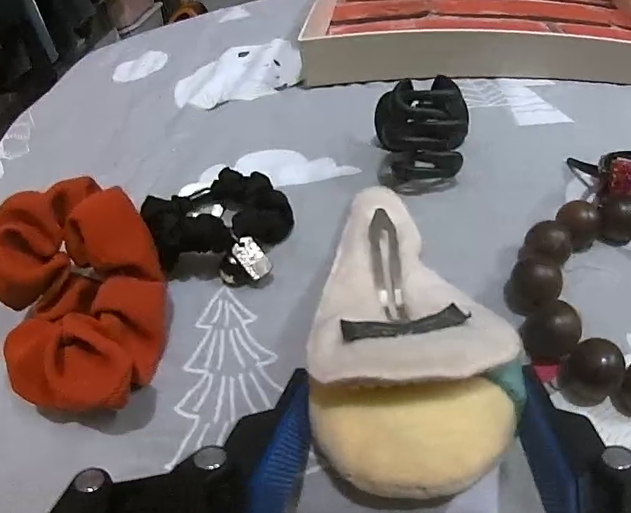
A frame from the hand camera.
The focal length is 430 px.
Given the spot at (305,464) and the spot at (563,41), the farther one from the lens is the spot at (563,41).
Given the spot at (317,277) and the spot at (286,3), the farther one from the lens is the spot at (286,3).
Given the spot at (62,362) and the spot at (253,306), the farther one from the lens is the spot at (253,306).
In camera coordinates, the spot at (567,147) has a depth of 19.4 centimetres.
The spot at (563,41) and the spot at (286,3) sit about 31.8 centimetres from each other.
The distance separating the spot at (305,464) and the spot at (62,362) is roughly 8.6 centimetres.
